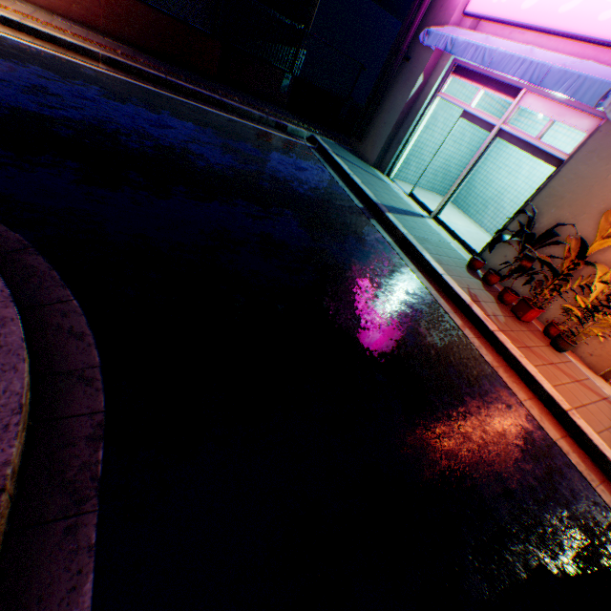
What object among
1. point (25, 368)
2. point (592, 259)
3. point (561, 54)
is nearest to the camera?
point (25, 368)

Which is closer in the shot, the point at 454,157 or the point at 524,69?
the point at 524,69

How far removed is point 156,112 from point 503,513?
334 inches

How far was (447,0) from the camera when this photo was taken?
307 inches

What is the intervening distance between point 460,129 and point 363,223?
19.9 feet

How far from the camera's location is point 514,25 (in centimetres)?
646

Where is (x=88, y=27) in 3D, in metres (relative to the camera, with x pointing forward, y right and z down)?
(7.94, -5.64, -7.23)

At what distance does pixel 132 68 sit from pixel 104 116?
3.32 metres

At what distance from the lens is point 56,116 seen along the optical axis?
4582mm

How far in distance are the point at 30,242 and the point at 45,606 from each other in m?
2.72

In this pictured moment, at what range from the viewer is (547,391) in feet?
13.8

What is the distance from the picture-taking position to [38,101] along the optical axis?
185 inches

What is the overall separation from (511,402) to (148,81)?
1014 cm

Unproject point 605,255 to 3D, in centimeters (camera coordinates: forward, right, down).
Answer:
(523, 514, -86)

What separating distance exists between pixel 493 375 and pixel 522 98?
245 inches

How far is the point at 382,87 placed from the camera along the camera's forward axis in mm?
9164

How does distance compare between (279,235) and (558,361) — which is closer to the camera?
(279,235)

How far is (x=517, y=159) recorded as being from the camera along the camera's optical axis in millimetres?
9305

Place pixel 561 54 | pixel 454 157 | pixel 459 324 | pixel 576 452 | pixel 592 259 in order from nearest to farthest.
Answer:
pixel 576 452
pixel 459 324
pixel 592 259
pixel 561 54
pixel 454 157

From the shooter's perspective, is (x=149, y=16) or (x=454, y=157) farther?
(x=454, y=157)

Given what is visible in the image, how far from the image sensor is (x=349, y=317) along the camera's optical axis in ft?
13.0

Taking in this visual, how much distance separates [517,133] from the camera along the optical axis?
6.61 meters

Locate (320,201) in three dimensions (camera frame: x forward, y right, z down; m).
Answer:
(6.49, 0.31, -2.20)
